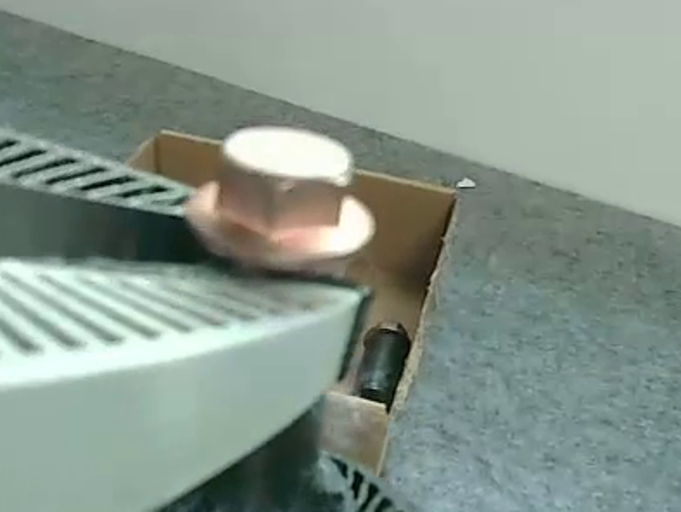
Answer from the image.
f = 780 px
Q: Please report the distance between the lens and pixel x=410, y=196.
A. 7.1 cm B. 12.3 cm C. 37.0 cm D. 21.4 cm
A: C. 37.0 cm
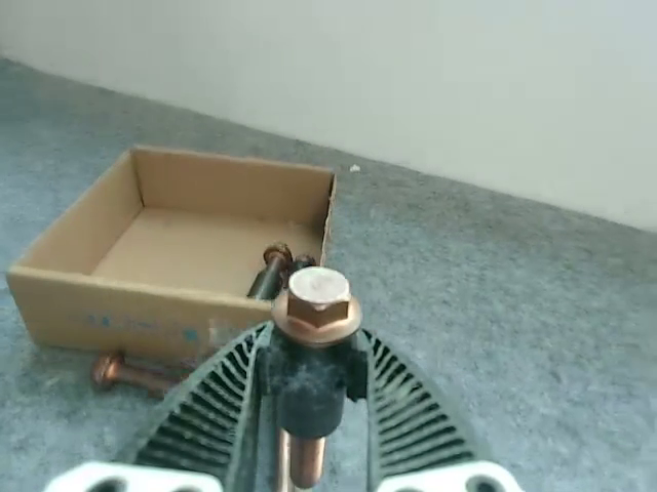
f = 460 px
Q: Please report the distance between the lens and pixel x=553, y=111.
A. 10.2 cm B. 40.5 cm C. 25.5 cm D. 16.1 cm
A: B. 40.5 cm
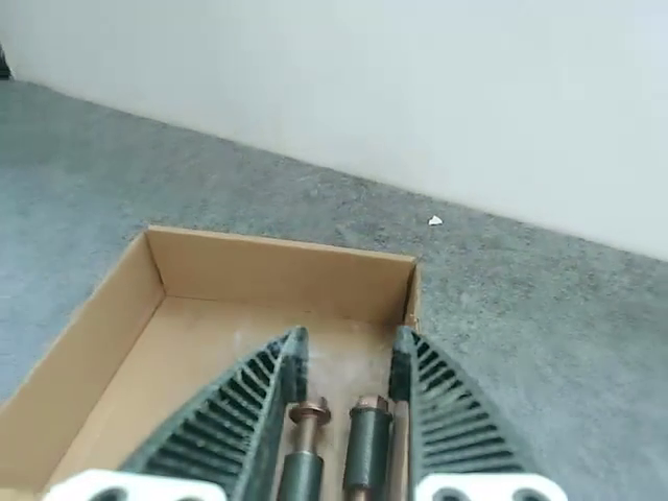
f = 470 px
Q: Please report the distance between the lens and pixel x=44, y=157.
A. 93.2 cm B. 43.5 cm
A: B. 43.5 cm
